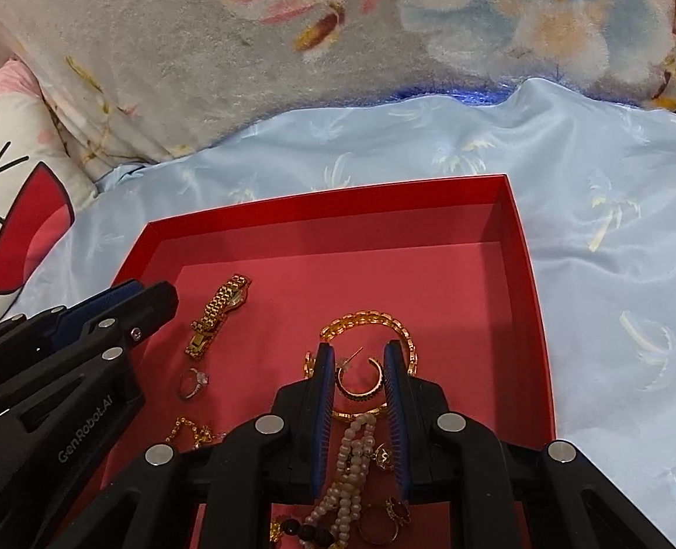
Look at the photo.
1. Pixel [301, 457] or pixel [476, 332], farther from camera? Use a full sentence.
Depth comparison of pixel [301, 457] and pixel [476, 332]: the farther is pixel [476, 332].
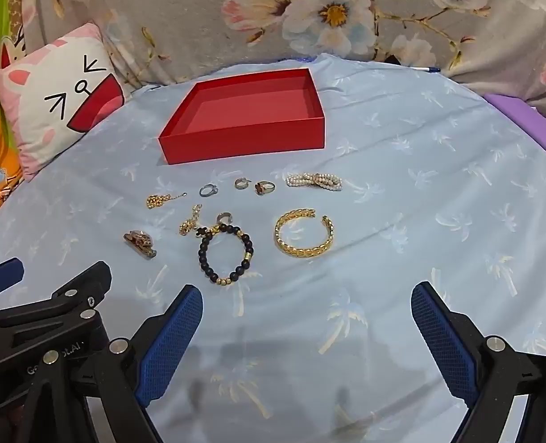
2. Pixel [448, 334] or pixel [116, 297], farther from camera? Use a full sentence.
Depth comparison of pixel [448, 334] and pixel [116, 297]: the farther is pixel [116, 297].
